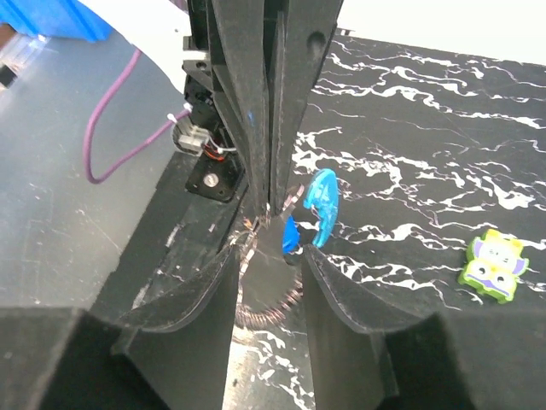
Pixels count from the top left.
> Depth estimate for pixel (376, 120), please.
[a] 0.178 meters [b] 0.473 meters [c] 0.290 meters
b
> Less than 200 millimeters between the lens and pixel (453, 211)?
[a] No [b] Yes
a
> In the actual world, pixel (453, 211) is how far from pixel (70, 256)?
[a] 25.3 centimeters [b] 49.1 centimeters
b
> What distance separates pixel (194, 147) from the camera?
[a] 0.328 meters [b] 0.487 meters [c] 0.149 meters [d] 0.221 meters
b
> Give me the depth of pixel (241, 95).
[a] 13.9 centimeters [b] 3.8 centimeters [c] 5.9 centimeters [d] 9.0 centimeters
a
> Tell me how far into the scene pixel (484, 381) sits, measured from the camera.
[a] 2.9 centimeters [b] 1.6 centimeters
a
